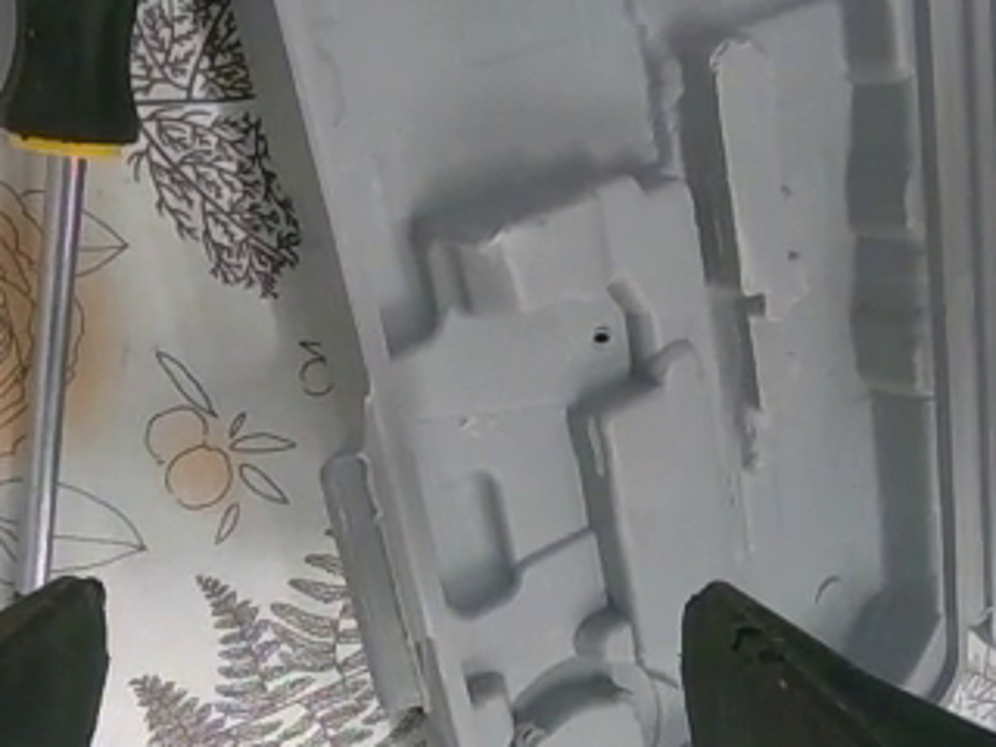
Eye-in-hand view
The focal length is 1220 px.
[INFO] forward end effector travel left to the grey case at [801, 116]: 10 cm
